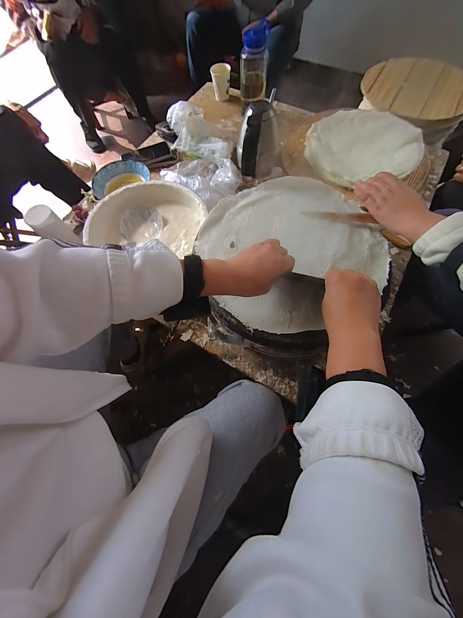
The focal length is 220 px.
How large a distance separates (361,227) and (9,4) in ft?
5.903

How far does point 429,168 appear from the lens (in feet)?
2.261

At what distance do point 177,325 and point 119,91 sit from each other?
5.274 ft

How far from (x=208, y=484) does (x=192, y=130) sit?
0.975 metres

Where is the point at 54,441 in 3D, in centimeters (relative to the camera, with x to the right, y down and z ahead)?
(-18.2, 13.6, 22.9)

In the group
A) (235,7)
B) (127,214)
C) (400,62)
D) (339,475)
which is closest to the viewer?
(339,475)

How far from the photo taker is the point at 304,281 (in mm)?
338

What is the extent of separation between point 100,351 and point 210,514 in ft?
1.287

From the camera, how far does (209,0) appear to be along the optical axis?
3.816 ft

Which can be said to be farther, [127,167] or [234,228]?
[127,167]

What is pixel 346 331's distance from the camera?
0.880ft

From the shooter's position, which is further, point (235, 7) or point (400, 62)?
point (235, 7)

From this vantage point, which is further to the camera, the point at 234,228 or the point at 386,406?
the point at 234,228

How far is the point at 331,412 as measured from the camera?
8.19 inches

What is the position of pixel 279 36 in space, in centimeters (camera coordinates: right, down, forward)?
(24.9, -140.2, 114.9)

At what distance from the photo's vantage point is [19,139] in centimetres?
78.5

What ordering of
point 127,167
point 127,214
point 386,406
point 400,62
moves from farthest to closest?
point 400,62 > point 127,167 > point 127,214 > point 386,406

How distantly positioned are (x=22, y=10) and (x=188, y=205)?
4.596 ft

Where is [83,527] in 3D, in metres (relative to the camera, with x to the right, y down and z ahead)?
(-0.118, 0.174, 0.177)

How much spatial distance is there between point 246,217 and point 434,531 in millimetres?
1143

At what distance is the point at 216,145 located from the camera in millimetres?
717

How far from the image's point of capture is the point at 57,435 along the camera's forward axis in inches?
9.25

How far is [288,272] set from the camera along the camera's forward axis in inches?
13.54
